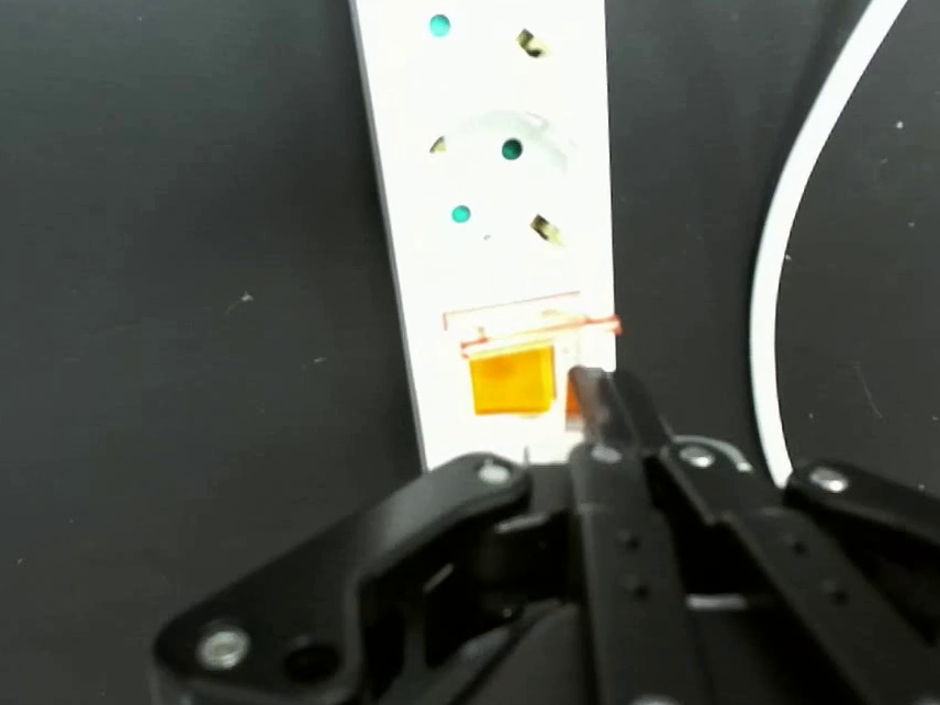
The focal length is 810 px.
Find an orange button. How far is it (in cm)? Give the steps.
Position in the image: (514, 377)
Edges: (472, 386), (553, 378)
Size in pixels = √((553 − 472)² + (386 − 378)²) = 81 px
True size ≈ 1.9 cm
Depth = focal length × true size / size in pixels = 810 × 1.9 / 81 = 19.0 cm
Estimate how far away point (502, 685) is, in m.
0.084
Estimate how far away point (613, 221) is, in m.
0.221
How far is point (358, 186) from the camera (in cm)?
20.6
